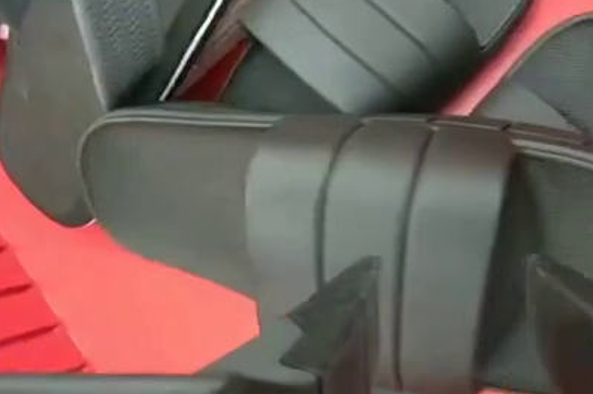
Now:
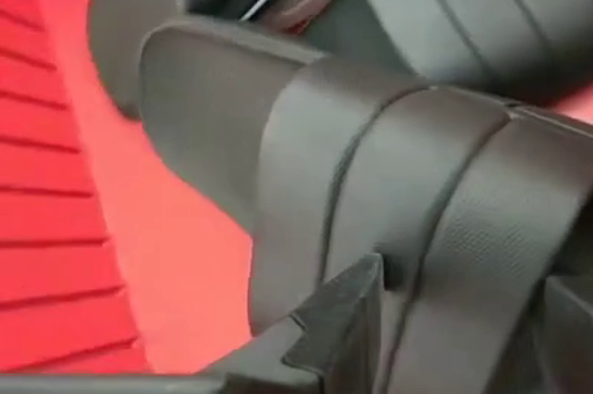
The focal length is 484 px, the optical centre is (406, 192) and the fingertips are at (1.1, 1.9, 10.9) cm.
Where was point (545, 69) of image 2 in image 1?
[436, 81]
